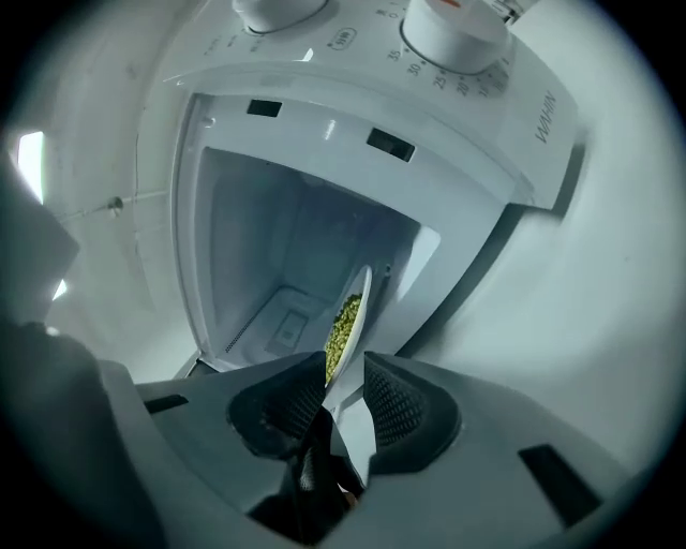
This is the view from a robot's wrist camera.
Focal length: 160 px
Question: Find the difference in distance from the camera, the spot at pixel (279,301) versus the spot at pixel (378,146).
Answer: ~30.5 cm.

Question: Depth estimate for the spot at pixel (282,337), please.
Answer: ~32.1 cm.

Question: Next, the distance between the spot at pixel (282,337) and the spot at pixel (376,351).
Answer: ~25.2 cm.

